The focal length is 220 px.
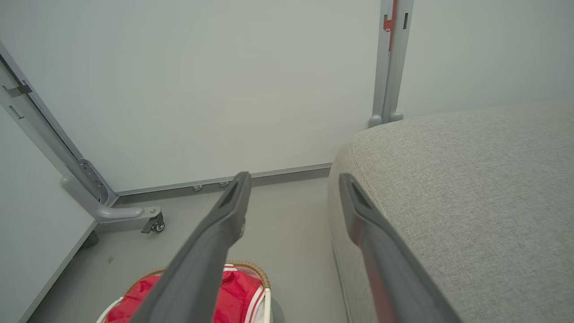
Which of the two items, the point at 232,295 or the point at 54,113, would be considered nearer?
the point at 232,295

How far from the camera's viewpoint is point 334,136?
0.718 m

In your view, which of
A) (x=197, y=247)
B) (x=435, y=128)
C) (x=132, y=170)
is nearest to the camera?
(x=197, y=247)

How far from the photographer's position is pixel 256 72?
0.597 meters

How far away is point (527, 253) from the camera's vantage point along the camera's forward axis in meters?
0.176

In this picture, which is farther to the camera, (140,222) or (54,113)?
(140,222)

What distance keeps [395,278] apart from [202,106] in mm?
671

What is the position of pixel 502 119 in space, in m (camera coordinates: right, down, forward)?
(0.348, -0.067, 0.340)

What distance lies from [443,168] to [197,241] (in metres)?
0.311

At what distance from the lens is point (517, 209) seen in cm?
20.8

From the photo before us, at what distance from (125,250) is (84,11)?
67.0cm

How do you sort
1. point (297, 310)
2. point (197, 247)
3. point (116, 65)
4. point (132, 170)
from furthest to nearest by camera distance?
point (132, 170)
point (116, 65)
point (297, 310)
point (197, 247)

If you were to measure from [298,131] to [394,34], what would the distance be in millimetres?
364

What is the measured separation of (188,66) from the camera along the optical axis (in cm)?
57.8

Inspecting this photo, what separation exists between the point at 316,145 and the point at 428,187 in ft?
1.589

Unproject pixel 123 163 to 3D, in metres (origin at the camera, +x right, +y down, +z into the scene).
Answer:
(-0.556, 0.009, 0.735)

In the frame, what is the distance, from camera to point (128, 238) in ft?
2.377

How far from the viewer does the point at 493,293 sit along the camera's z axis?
6.55 inches

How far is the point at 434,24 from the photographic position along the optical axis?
21.54 inches

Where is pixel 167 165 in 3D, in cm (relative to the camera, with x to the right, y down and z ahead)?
(-40.9, 1.8, 75.1)

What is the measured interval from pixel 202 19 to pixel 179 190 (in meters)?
0.640

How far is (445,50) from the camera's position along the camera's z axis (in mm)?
582

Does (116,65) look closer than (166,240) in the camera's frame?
Yes
